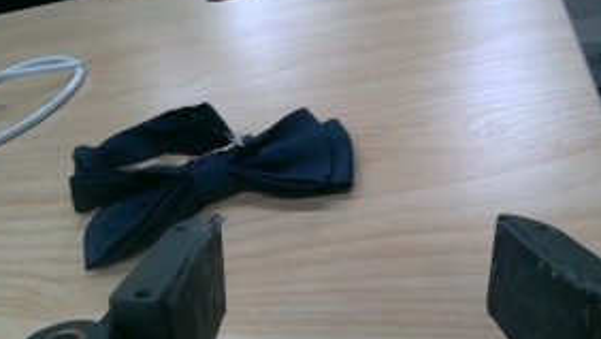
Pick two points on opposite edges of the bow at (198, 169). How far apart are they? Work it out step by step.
Real size: about 13.0 cm
Edge pixels: (74, 208), (339, 125)
Size in pixels = sqrt((339 - 74)^2 + (208 - 125)^2) = 278 px
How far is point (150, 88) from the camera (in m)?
0.302
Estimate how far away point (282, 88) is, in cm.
26.1
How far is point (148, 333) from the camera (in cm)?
7.0
